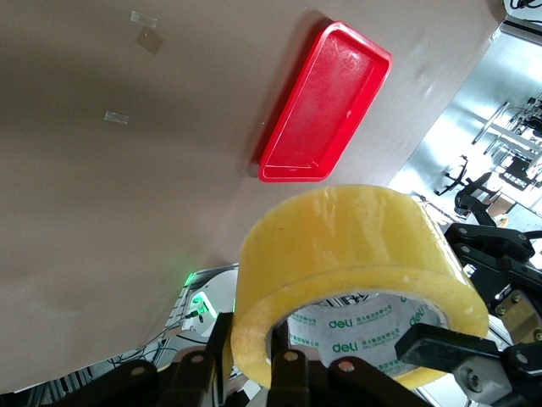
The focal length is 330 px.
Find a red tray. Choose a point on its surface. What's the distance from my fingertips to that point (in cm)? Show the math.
Where the fingertips would meet: at (253, 331), depth ≈ 16.4 cm
Red tray: at (345, 71), depth ≈ 69.6 cm
Ahead = object depth - fingertip depth = 69.6 - 16.4 = 53.2 cm
Right of the fingertips ≈ 16.2 cm
Down from the fingertips ≈ -35.0 cm
Straight-line distance = sqrt(ahead^2 + right^2 + down^2) = sqrt(53.2^2 + 16.2^2 + (-35.0)^2) = 65.7 cm
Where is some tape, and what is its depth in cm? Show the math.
Position in the image: (347, 239)
Edges: (237, 286), (473, 287)
Size in the image = sqrt((473 - 237)^2 + (287 - 286)^2) = 236 px
Actual size ≈ 9.1 cm
Depth = focal length * actual size / size in the image = 330 * 9.1 / 236 = 12.7 cm
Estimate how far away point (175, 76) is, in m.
0.469
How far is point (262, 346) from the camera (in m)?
0.137
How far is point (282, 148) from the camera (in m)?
0.728
